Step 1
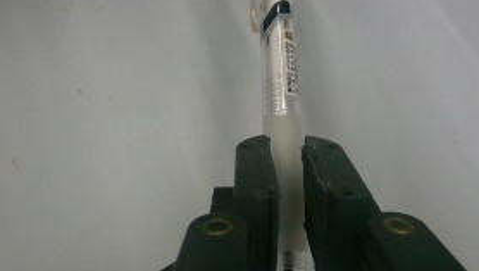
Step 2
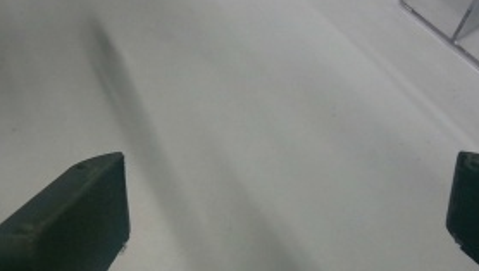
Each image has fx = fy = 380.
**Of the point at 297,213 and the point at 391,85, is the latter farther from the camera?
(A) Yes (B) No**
A

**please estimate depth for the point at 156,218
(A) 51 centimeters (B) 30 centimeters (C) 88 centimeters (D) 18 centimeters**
D

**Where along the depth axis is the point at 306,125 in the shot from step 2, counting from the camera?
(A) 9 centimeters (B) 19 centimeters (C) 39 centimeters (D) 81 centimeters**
B

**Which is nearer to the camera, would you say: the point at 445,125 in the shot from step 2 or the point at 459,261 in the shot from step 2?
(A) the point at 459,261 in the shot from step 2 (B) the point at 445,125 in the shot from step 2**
A

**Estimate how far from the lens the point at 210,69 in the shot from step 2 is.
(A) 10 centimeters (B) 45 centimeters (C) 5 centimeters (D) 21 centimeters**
D

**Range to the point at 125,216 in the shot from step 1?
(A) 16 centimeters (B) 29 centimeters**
A

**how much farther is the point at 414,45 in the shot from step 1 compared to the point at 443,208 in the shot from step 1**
3 centimeters

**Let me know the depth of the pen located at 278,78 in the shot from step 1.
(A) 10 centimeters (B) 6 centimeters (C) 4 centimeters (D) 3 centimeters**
A

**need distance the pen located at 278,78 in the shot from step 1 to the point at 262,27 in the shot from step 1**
2 centimeters

